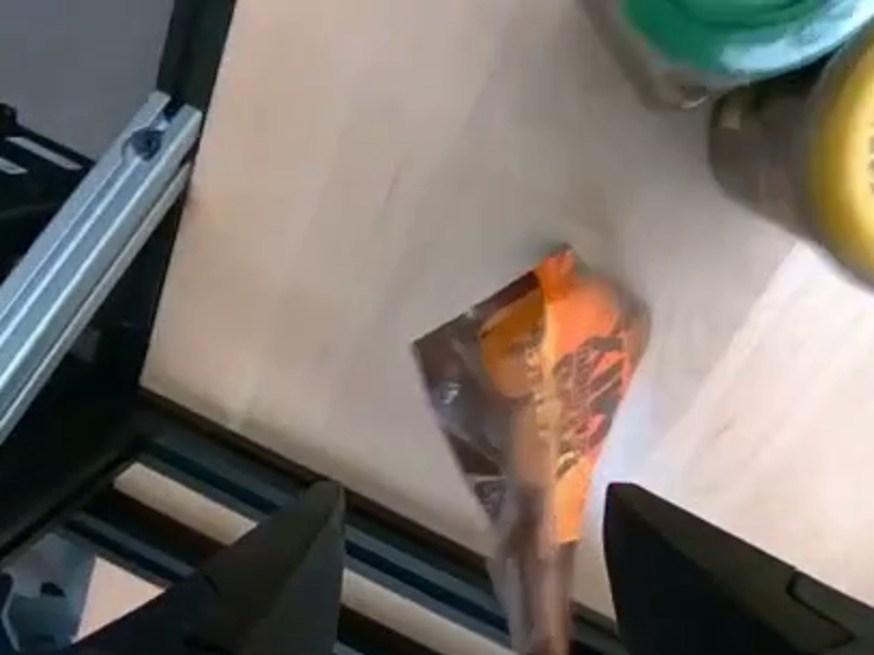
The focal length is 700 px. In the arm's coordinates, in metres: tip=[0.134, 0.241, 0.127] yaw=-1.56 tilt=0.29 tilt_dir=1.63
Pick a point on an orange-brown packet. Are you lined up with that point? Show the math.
Orange-brown packet: at (544, 409)
Going straight down, the gripper lands at: (490, 468)
Error right in the image ≈ 0.008 m
Error up in the image ≈ 0.008 m
Image right, in the arm's axes = (cos(yaw), sin(yaw)) = (cos(-1.56), sin(-1.56)) = (0.011, -1.000)
Image up, in the arm's axes = (-sin(yaw), cos(yaw)) = (1.000, 0.011)
Move = error right · image right + error up · image up = 0.008 · (0.011, -1.000) + 0.008 · (1.000, 0.011) = (0.008, -0.008) m
New position = tip + move = (0.134, 0.241) + (0.008, -0.008) = (0.142, 0.233) m
Distance to move = √(0.008² + (-0.008)²) = 0.011 m
Lined up (within 0.02 m)? 0.011 < 0.02, so yes
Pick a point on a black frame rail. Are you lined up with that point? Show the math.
Black frame rail: at (175, 241)
Going straight down, the gripper lands at: (490, 468)
Error right in the image ≈ -0.134 m
Error up in the image ≈ 0.016 m
Image right, in the arm's axes = (cos(yaw), sin(yaw)) = (cos(-1.56), sin(-1.56)) = (0.011, -1.000)
Image up, in the arm's axes = (-sin(yaw), cos(yaw)) = (1.000, 0.011)
Move = error right · image right + error up · image up = -0.134 · (0.011, -1.000) + 0.016 · (1.000, 0.011) = (0.015, 0.134) m
New position = tip + move = (0.134, 0.241) + (0.015, 0.134) = (0.149, 0.375) m
Distance to move = √(0.015² + 0.134²) = 0.135 m
Lined up (within 0.02 m)? 0.135 ≥ 0.02, so no
